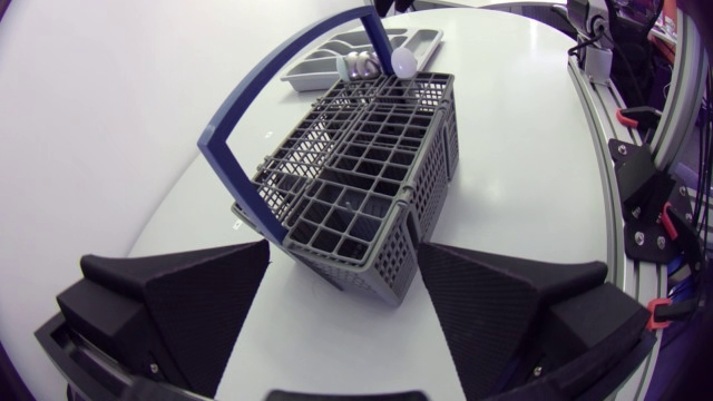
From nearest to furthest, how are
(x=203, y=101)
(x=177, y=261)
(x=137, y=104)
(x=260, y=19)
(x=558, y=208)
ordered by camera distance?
(x=177, y=261) → (x=558, y=208) → (x=137, y=104) → (x=203, y=101) → (x=260, y=19)

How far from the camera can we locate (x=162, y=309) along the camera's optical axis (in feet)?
0.13

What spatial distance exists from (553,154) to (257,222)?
354mm

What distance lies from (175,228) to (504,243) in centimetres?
58.4

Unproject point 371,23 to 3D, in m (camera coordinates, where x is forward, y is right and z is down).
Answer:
(0.222, 0.026, -0.161)

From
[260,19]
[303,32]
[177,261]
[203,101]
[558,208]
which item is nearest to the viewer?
[177,261]

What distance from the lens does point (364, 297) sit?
24.1 cm

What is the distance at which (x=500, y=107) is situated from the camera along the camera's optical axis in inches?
13.41

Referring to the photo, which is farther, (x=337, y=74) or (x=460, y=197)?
(x=337, y=74)

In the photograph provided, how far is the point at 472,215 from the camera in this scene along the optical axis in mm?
254

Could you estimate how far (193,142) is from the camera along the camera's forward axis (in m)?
0.64

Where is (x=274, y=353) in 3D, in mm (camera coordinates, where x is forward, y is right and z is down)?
(225, -79, 191)

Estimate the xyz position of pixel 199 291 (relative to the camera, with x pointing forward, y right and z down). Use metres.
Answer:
(0.054, -0.038, 0.029)

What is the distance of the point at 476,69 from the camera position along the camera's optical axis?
43.0 centimetres

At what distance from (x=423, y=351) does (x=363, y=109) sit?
0.778ft

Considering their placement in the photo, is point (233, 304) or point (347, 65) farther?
point (347, 65)

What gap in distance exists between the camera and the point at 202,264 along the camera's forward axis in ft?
0.18

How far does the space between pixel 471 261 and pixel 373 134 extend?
16.1 centimetres

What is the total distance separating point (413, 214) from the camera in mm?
190

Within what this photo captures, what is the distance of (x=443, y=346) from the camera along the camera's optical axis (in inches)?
7.08

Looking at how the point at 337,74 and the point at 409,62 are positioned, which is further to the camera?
the point at 337,74

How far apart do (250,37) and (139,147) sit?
503mm

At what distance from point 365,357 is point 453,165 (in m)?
0.24
